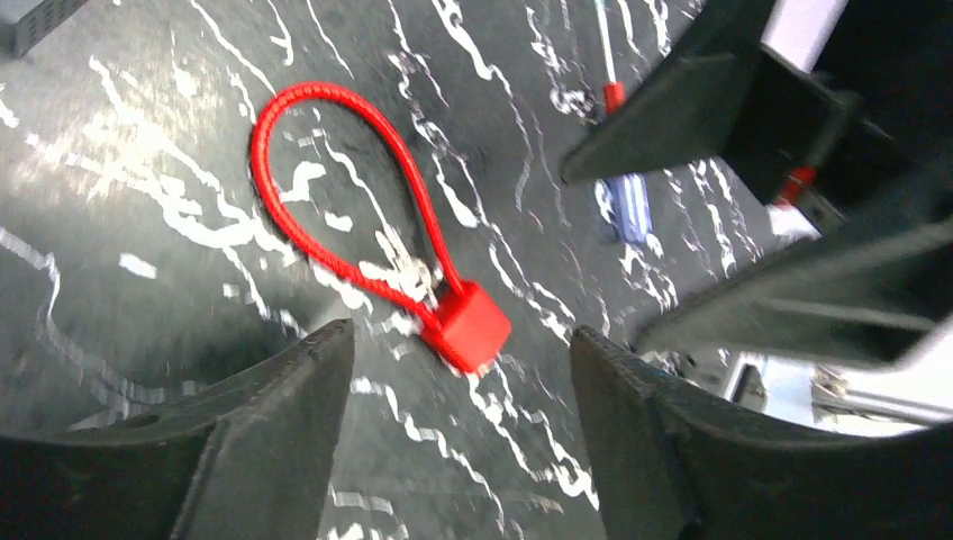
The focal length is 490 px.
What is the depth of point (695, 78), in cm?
18.6
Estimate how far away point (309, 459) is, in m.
0.111
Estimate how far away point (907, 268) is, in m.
0.130
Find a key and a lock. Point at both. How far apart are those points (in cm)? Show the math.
Key: pixel (410, 276), depth ≈ 21.6 cm
Lock: pixel (466, 325), depth ≈ 21.6 cm
Difference across the image ≈ 3.3 cm
Depth difference = 21.6 - 21.6 = 0.0 cm
Straight-line distance = sqrt(difference across the image^2 + depth difference^2) = sqrt(3.3^2 + 0.0^2) = 3.3 cm
